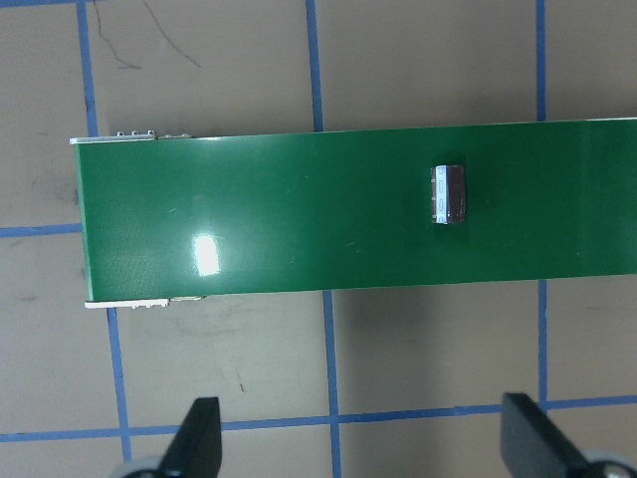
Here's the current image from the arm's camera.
Input: Which sits further from the lens, the spot at (363, 285) or the spot at (232, 345)?
Output: spot at (232, 345)
Input: Which sits further from the lens, the spot at (69, 306) or the spot at (369, 242)?
Output: spot at (69, 306)
Input: Is the spot at (68, 54) less than 30 cm out from the lens?
Output: No
Input: Along the viewing direction, how far away is the spot at (32, 92) in cm?
Output: 49
Input: depth of the spot at (240, 336)
(in cm)
Output: 52
Input: In the actual world, the spot at (363, 285) is how far from the spot at (232, 345) in cm?
Output: 18
